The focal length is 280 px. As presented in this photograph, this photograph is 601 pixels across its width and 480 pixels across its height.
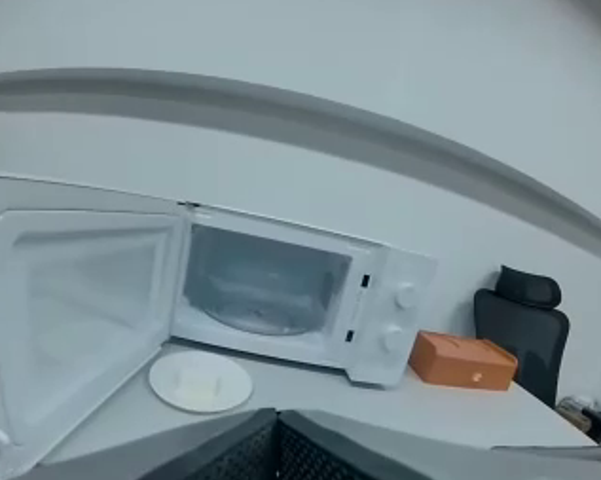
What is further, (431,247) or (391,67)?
(431,247)

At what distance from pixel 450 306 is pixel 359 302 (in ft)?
3.218

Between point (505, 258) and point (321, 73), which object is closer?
point (321, 73)

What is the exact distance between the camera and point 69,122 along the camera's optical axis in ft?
3.349

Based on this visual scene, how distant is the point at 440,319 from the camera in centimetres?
123.9

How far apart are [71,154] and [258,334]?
121.3 cm

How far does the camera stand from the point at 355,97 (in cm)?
100.7

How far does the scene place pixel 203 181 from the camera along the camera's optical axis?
1100mm

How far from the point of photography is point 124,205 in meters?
0.272

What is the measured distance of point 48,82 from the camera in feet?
3.177

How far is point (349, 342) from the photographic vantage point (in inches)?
19.19

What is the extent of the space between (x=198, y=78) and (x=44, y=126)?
2.585ft

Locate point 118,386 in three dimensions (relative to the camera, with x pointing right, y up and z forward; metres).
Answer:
(-0.227, -0.179, 0.287)

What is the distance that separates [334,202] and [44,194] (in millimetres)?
1051

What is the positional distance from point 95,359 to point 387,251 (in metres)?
0.434

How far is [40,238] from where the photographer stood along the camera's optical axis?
0.165m

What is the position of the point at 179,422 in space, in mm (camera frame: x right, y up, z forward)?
(-142, -213, 277)

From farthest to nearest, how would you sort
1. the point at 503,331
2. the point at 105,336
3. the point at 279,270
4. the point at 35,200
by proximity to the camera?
the point at 503,331
the point at 279,270
the point at 105,336
the point at 35,200

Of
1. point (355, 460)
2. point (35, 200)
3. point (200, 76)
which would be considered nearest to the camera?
point (355, 460)

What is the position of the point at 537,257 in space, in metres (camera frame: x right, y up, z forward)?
(1.235, -0.057, 1.276)

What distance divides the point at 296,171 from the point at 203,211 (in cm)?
73.5

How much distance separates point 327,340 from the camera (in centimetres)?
50.2

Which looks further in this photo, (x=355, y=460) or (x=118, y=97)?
(x=118, y=97)
